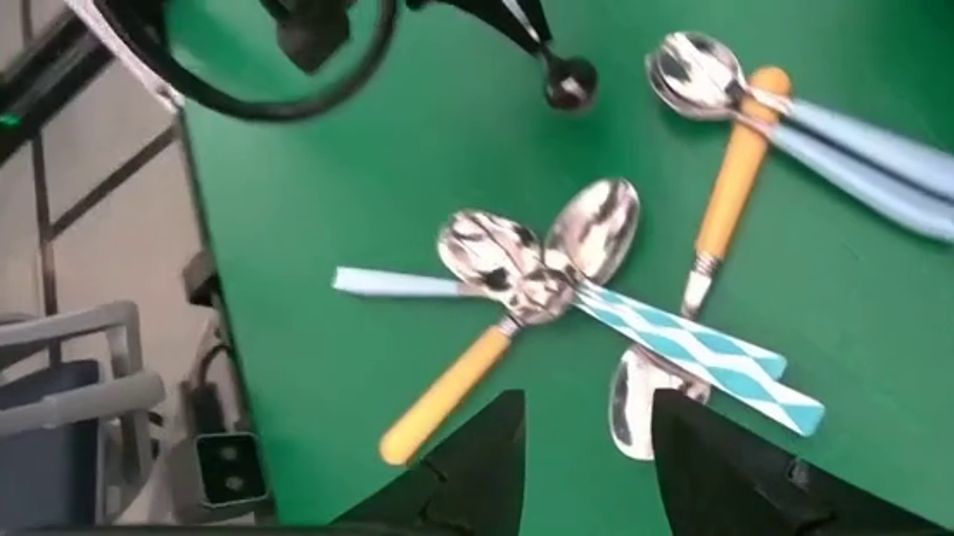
Would a small rightward shift of the gripper, as seen by the wrist camera, take it away from or toward the teal-and-white diamond handle?
toward
Would panning the wrist camera slightly right bring the teal-and-white diamond handle nearer the image centre?
yes
